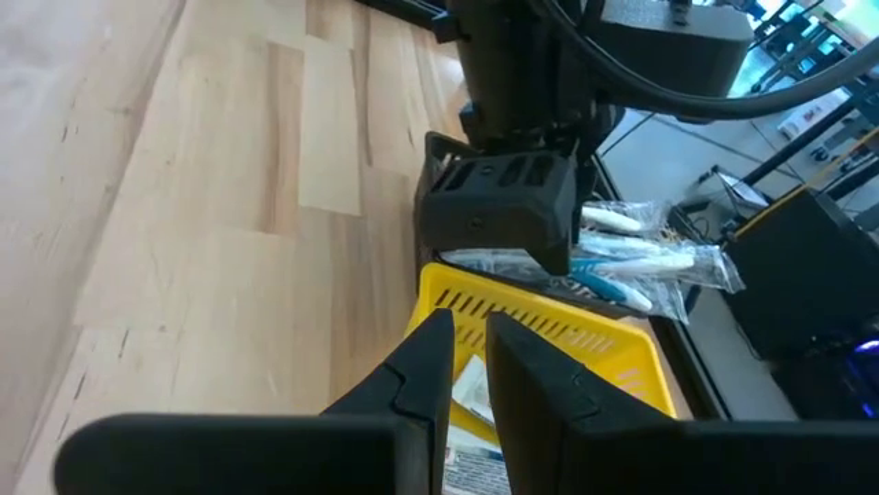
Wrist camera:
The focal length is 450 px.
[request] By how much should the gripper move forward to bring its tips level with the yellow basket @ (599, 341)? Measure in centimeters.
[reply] Approx. 13.8 centimeters.
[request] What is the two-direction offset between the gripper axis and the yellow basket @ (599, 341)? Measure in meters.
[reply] It's 0.088 meters to the right and 0.091 meters down in the gripper's frame.
